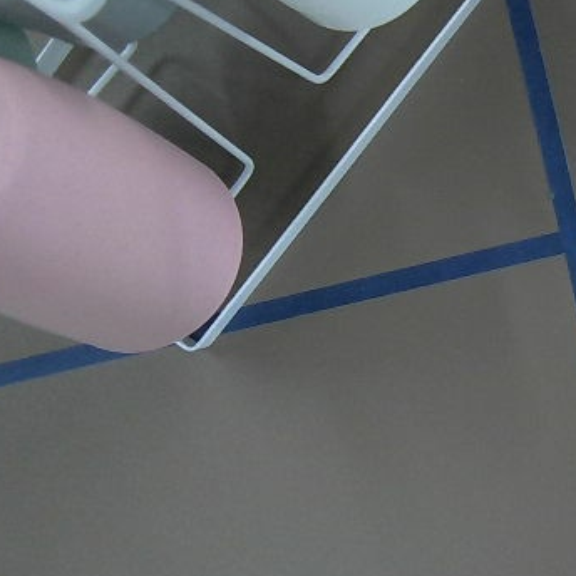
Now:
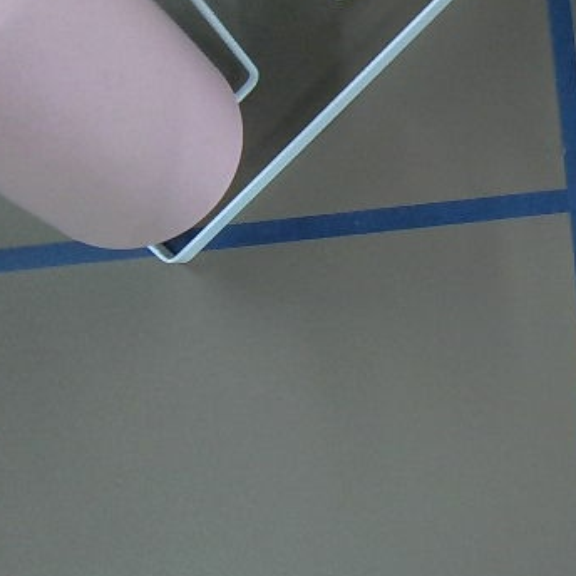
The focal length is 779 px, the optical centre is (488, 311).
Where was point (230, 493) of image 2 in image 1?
[275, 560]
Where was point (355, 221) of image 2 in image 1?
[361, 289]
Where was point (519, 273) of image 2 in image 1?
[524, 319]
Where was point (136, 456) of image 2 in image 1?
[184, 535]
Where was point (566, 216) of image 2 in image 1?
[562, 258]
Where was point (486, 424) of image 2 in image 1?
[510, 467]
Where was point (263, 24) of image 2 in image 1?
[252, 113]
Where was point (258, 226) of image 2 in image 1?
[270, 305]
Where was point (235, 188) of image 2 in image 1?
[243, 275]
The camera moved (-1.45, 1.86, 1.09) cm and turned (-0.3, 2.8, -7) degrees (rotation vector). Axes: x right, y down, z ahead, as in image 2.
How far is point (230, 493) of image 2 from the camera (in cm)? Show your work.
Same point in image 1: (275, 560)
Lens distortion: small
Corrected for the turn = (275, 560) rotated by (0.3, -2.8, 7) degrees = (205, 529)
Parallax in y = 529 − 493 = 36 px
Pixels from centre = 529 − 311 = 218 px
Depth = (focal length × move down − pixels from centre × move ahead) / parallax = (779 × 1.86 − 218 × 1.09) / 36 = (1448.94 − 237.62) / 36 = 1211.32 / 36 = 33.6 cm
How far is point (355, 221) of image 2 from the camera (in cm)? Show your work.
Same point in image 1: (361, 289)
Lens distortion: small
Corrected for the turn = (361, 289) rotated by (0.3, -2.8, 7) degrees = (326, 267)
Parallax in y = 267 − 221 = 46 px
Pixels from centre = 267 − 311 = -44 px
Depth = (focal length × move down − pixels from centre × move ahead) / parallax = (779 × 1.86 − (-44) × 1.09) / 46 = (1448.94 − (-47.96)) / 46 = 1496.9 / 46 = 32.5 cm
